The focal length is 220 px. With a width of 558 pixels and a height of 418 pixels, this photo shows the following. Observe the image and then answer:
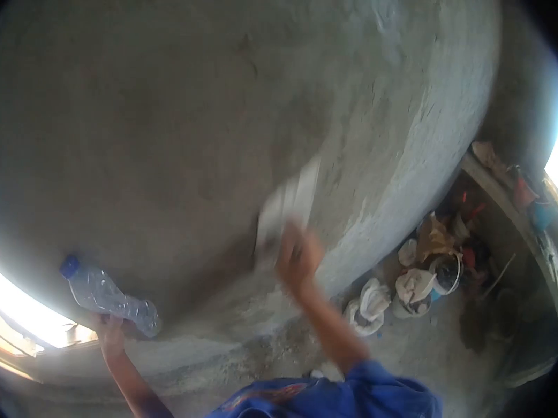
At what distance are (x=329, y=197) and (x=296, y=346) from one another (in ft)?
4.03

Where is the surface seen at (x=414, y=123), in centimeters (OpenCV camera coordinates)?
(31.0, -18.9, 38.6)

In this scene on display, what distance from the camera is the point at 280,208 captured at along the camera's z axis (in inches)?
12.55

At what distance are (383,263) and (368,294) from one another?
41.5cm

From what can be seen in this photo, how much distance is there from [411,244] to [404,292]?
52.7 centimetres

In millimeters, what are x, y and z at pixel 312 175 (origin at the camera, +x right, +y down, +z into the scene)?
(49, -48, 310)

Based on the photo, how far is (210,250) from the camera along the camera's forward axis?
30.5 centimetres

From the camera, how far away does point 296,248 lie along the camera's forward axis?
1.055 feet

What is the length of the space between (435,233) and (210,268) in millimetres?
1716

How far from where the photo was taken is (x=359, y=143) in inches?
12.85

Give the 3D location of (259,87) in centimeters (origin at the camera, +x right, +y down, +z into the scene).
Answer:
(-1.7, -11.6, 18.1)

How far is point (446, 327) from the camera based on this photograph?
3.795ft

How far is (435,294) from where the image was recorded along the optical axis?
1.15 m

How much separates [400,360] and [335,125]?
1636mm

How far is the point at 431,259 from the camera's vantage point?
1324 mm

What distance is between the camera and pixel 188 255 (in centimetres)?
28.5

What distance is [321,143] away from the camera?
0.923ft

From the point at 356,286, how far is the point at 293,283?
1.27m
